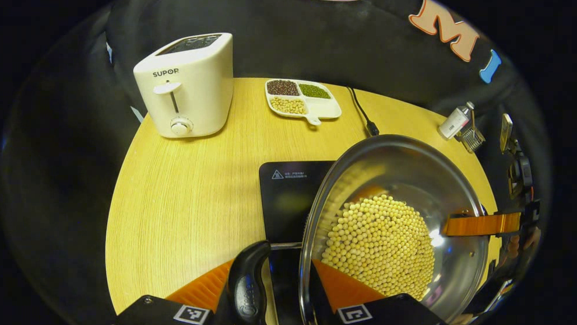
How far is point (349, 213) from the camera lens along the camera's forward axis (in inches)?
7.11

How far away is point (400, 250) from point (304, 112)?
11.48 inches

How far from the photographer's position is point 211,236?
182mm

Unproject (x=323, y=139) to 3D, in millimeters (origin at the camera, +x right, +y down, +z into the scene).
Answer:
(59, -45, 307)

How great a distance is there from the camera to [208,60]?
0.549 ft

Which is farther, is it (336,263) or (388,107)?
(388,107)

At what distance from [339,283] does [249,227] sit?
0.14m

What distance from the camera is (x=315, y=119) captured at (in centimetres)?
31.8

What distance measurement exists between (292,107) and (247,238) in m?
0.27

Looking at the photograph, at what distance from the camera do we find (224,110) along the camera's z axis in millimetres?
268

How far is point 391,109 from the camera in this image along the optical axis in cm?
45.3

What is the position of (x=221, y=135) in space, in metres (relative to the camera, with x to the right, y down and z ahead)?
(-0.101, -0.049, 0.269)

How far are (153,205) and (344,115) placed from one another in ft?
1.25

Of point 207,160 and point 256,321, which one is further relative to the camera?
point 207,160

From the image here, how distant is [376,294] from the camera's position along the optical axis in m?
0.07

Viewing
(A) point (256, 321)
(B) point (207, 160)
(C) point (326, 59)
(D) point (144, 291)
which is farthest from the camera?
(C) point (326, 59)

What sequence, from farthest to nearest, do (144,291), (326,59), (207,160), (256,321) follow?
1. (326,59)
2. (207,160)
3. (144,291)
4. (256,321)

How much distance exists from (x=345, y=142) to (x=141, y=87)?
327mm

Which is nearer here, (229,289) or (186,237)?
(229,289)

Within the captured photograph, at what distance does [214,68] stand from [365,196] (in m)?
0.24

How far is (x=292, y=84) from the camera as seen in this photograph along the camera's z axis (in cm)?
38.6

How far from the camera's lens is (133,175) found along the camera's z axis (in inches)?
7.97

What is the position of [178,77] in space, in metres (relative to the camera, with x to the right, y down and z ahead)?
(-0.123, -0.118, 0.168)
